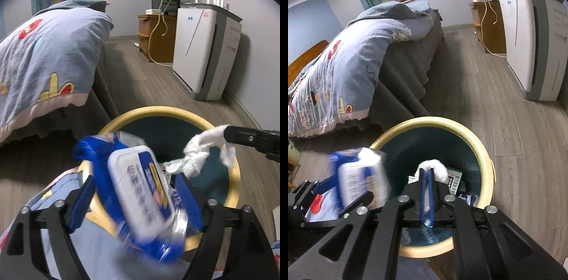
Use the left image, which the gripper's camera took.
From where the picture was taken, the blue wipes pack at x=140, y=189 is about 11.1 cm away.
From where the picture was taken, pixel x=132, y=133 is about 27.6 cm away.
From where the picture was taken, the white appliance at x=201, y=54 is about 53.5 cm away.
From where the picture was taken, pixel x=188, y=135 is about 28.5 cm away.
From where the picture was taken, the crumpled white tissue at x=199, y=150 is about 15.8 cm away.
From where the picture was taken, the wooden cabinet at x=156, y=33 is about 86.5 cm away.
